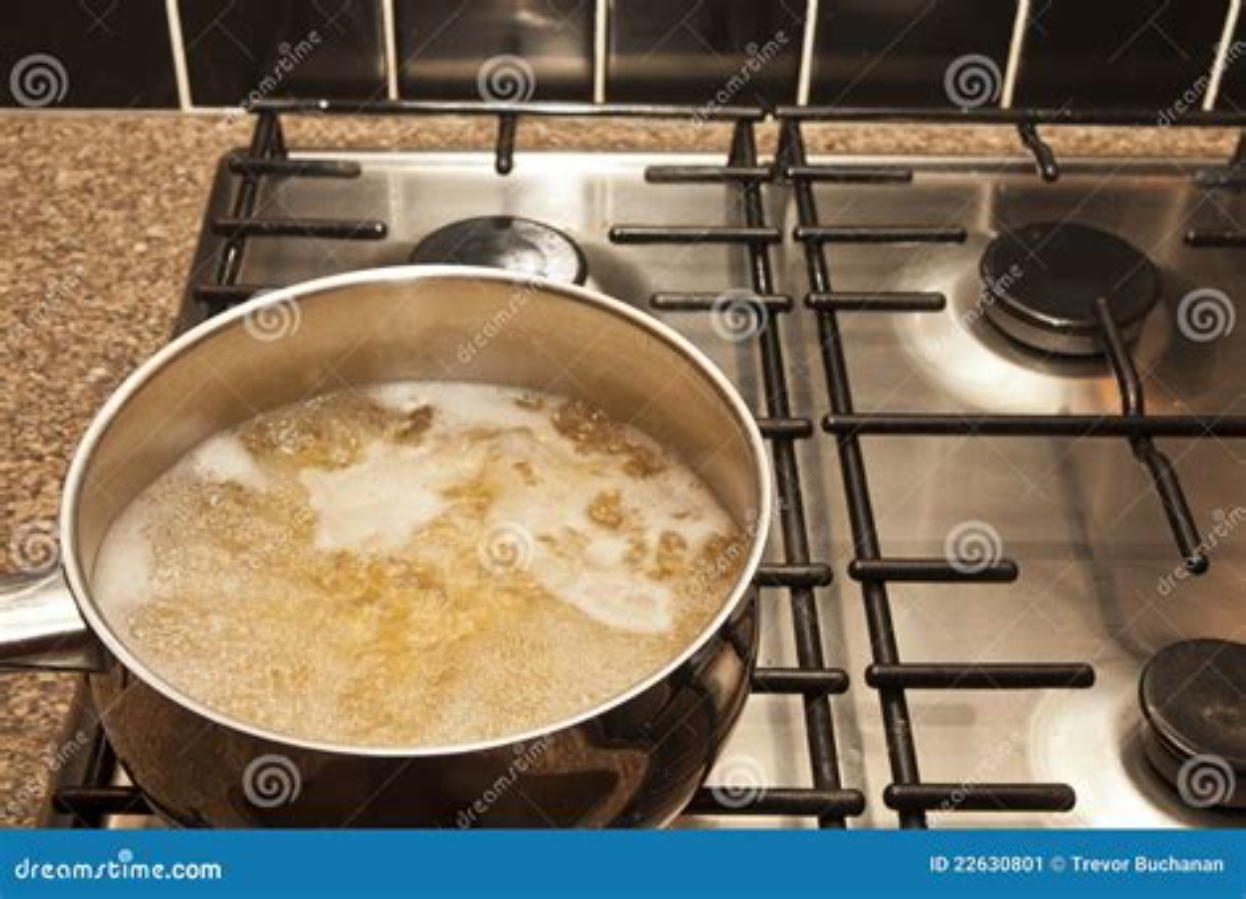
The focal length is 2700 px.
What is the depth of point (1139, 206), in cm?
109.8
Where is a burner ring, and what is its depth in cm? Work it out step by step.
Pixel: (1065, 285)
Edges: (984, 282), (1157, 290)
Span in the image = sqrt((1157 - 984)^2 + (290 - 282)^2) = 173 px
Physical span ≈ 6.6 cm
Distance = focal length * physical span / span in the image = 2700 * 6.6 / 173 = 103.0 cm
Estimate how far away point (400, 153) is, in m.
1.106
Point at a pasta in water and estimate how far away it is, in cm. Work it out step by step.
Pixel: (416, 566)
Edges: (95, 582), (742, 545)
Span in the image = sqrt((742 - 95)^2 + (582 - 545)^2) = 648 px
Physical span ≈ 20.0 cm
Distance = focal length * physical span / span in the image = 2700 * 20.0 / 648 = 83.3 cm
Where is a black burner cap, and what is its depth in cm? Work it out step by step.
Pixel: (506, 248)
Edges: (421, 240), (587, 261)
Span in the image = sqrt((587 - 421)^2 + (261 - 240)^2) = 167 px
Physical span ≈ 6.4 cm
Distance = focal length * physical span / span in the image = 2700 * 6.4 / 167 = 103.5 cm
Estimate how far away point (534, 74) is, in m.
1.126
